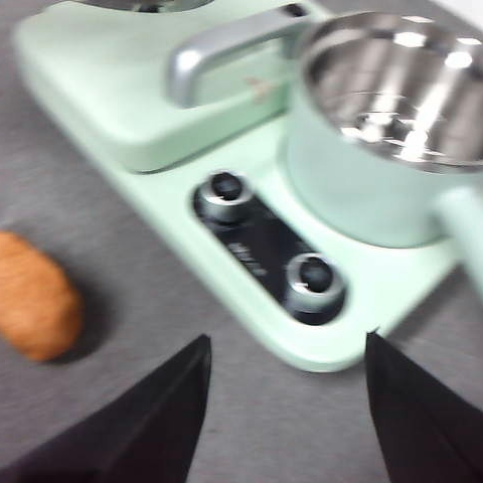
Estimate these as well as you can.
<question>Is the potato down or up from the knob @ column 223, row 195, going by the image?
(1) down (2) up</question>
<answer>1</answer>
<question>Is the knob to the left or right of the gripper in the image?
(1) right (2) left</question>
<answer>2</answer>
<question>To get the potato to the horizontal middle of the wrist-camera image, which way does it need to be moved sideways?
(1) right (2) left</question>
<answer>1</answer>
